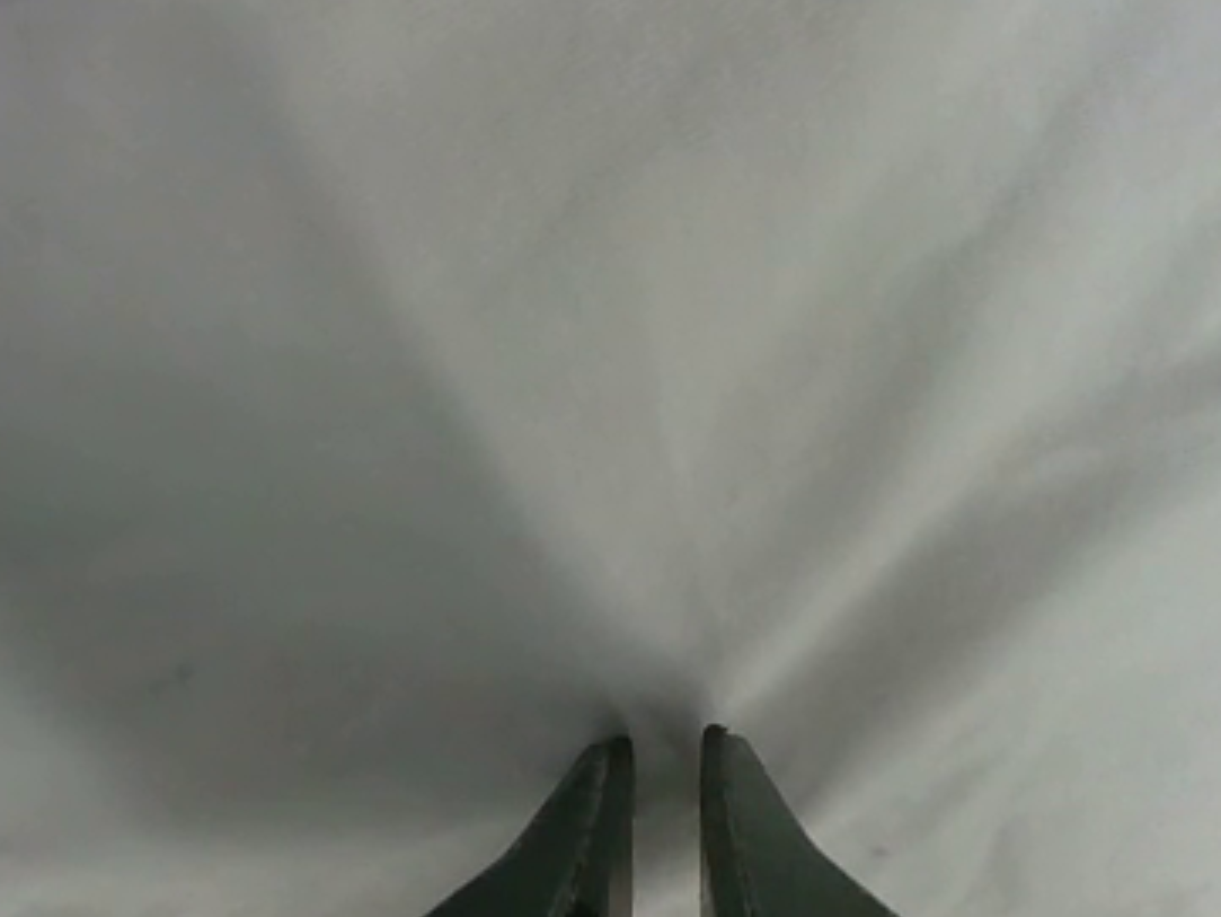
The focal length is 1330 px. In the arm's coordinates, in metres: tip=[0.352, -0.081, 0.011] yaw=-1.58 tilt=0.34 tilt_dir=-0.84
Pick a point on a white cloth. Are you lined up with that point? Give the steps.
White cloth: at (275, 306)
Where the gripper would land: (653, 744)
Offset right in the picture ≈ -0.032 m
Offset up in the picture ≈ 0.059 m
Picture right, in the arm's axes = (cos(yaw), sin(yaw)) = (cos(-1.58), sin(-1.58)) = (-0.009, -1.000)
Picture up, in the arm's axes = (-sin(yaw), cos(yaw)) = (1.000, -0.009)
Move = offset right × picture right + offset up × picture up = -0.032 × (-0.009, -1.000) + 0.059 × (1.000, -0.009) = (0.059, 0.031) m
Target = tip + move = (0.352, -0.081) + (0.059, 0.031) = (0.411, -0.050) m
Length of the move = √(0.059² + 0.031²) = 0.067 m
Lined up (within 0.02 m)? 0.067 ≥ 0.02, so no
